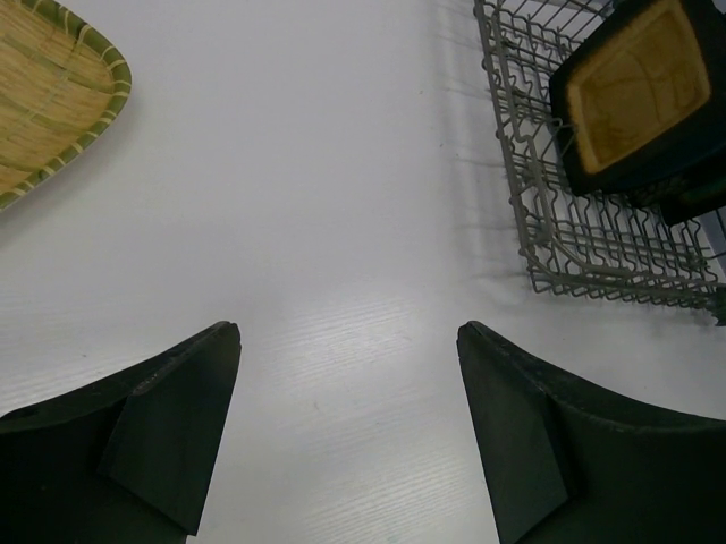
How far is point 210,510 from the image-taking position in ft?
0.99

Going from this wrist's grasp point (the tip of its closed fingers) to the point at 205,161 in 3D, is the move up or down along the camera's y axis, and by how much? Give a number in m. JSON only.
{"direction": "up", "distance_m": 0.118}

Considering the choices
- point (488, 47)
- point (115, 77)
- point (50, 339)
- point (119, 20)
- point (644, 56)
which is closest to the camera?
point (50, 339)

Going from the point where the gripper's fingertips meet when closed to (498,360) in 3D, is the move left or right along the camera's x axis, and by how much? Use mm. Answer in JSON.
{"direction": "right", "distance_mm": 37}

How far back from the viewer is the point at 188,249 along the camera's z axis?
13.87 inches

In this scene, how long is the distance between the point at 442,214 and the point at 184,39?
0.30m

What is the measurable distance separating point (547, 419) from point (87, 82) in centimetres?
40.3

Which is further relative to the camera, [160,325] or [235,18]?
[235,18]

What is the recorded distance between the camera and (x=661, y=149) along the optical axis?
460mm

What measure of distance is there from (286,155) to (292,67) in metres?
0.11

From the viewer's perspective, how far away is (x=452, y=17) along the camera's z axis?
0.59 meters

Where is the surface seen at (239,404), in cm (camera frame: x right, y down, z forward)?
(-9.5, 9.4, 33.1)

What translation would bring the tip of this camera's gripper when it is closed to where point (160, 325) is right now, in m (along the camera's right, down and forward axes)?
(-0.146, 0.019, 0.176)

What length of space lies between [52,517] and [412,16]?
2.061 feet

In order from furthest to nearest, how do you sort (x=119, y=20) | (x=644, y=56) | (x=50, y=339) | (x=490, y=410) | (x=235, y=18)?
(x=644, y=56), (x=235, y=18), (x=119, y=20), (x=50, y=339), (x=490, y=410)

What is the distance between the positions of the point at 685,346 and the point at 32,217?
2.336 ft

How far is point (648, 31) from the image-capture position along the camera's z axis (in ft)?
1.58

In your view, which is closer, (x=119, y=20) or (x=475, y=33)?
(x=119, y=20)

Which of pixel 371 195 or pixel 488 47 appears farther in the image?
pixel 488 47

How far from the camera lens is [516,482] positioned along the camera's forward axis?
0.10m

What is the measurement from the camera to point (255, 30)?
17.78 inches

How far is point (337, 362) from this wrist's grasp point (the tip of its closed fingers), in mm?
230

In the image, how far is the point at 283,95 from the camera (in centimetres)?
43.8

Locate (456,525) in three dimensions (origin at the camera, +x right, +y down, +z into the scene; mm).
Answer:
(76, 207, 369)

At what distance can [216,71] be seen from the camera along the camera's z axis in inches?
16.38

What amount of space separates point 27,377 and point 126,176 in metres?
0.16

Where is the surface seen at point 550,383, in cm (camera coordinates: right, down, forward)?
(3.7, 2.1, 8.8)
